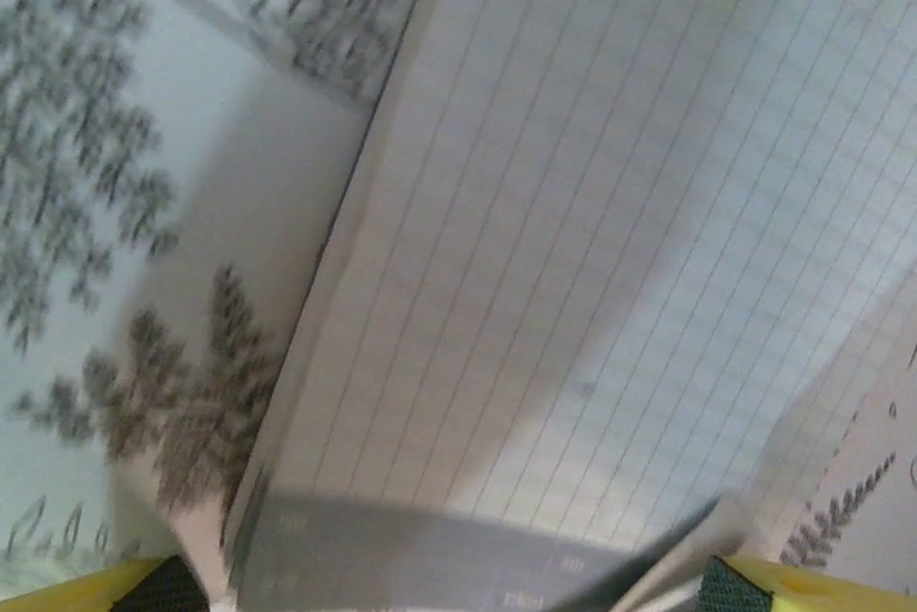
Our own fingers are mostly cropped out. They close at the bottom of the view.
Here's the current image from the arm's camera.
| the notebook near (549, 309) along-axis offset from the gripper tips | 0.019 metres |
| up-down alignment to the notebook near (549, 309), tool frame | Up: 0.039 metres |
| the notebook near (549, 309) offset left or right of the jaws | Right: 0.017 metres |
